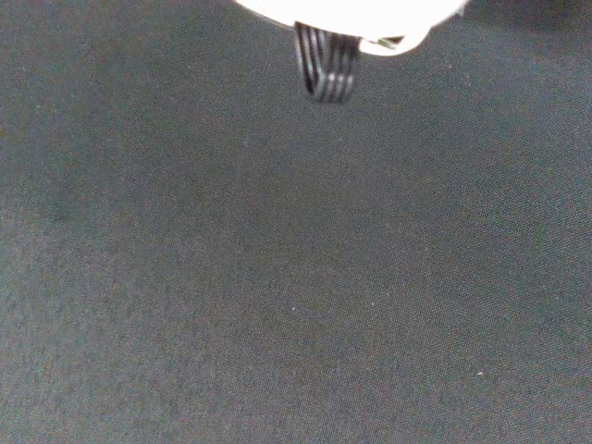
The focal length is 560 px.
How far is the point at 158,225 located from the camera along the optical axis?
0.742 feet

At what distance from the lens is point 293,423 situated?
21.3 cm

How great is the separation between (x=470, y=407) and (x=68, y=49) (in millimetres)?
212

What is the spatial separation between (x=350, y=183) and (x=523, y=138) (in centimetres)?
6.5

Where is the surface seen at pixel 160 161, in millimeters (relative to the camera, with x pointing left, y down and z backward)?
(56, -25, -228)

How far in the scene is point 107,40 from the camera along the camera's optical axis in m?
0.23

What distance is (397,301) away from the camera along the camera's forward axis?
210 millimetres

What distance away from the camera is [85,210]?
0.23 meters

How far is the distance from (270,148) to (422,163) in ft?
0.19

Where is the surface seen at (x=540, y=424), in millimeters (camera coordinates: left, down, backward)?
(-85, 70, -199)

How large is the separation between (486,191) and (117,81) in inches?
5.99

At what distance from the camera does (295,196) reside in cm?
21.9

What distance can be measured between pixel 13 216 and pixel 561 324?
217 mm

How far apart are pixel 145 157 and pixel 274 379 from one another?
0.334 ft

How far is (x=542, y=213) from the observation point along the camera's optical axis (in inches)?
8.05

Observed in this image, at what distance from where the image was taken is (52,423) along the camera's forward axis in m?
0.23

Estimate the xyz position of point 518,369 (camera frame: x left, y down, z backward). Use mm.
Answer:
(-78, 52, -202)

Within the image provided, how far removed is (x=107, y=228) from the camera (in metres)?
0.23
